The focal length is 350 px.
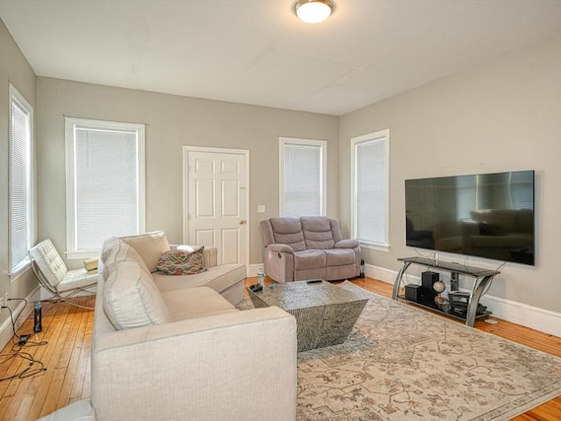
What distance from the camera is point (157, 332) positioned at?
1375mm

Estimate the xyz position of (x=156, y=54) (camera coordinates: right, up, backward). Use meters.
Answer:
(-1.30, 1.64, -3.70)

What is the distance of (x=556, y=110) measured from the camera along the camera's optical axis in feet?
10.3

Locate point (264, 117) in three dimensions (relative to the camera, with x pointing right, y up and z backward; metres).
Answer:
(-0.25, 1.51, -5.69)

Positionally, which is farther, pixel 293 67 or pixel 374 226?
pixel 374 226

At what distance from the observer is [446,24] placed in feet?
9.68

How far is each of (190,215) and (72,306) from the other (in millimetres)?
1847

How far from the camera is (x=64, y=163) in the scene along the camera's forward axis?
4.53m

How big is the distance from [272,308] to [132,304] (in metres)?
0.62

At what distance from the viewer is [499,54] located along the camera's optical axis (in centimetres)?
353

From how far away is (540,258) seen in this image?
326 centimetres

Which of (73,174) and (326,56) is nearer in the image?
(326,56)

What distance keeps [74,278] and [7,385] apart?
1.57 metres

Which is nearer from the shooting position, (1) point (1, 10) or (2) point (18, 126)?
(1) point (1, 10)

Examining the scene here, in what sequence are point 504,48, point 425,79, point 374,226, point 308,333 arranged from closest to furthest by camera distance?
point 308,333, point 504,48, point 425,79, point 374,226

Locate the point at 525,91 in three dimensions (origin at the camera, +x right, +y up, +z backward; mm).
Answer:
(2440, 1185, -3372)

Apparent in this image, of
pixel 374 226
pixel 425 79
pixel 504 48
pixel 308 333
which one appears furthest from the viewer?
pixel 374 226

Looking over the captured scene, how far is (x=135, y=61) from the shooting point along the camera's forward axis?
12.8 ft

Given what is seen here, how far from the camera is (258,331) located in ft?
4.82

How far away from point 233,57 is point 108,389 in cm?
339

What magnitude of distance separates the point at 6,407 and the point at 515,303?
4270mm

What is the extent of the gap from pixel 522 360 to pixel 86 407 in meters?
2.92

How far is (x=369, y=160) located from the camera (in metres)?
5.58
